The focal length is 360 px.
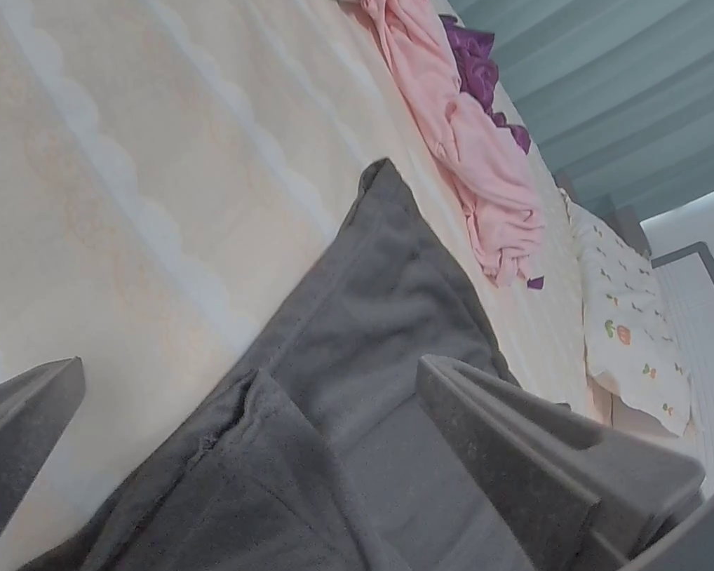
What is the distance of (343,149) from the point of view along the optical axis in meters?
0.224

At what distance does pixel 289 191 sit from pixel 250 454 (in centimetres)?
12.1

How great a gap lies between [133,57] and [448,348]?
0.255m

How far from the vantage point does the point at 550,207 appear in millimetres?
898

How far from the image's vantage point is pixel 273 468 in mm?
137

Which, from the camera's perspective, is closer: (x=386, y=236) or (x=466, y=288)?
(x=386, y=236)

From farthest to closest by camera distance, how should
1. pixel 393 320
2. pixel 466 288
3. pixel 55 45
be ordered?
pixel 466 288 > pixel 393 320 > pixel 55 45

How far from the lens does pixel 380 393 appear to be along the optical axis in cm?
19.6

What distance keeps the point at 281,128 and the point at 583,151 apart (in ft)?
5.415

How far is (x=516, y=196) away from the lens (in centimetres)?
35.9

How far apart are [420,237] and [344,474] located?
0.490 feet

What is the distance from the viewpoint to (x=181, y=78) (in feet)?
0.444

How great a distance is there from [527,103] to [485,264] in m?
1.330

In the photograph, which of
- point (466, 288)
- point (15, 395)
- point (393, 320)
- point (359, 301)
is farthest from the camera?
point (466, 288)

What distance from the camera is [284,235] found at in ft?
0.557

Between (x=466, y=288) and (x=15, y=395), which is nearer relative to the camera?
(x=15, y=395)

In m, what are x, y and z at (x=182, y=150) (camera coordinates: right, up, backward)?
(-0.072, 0.055, -0.132)

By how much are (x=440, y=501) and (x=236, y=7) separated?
33.7 centimetres

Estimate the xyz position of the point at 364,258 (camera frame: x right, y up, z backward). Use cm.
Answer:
(0.4, 1.4, -20.4)

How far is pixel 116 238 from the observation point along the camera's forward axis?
10.7cm

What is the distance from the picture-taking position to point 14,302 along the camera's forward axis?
7.8cm

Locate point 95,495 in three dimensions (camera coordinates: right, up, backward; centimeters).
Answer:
(-7.3, -7.1, -9.0)

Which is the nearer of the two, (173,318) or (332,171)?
(173,318)
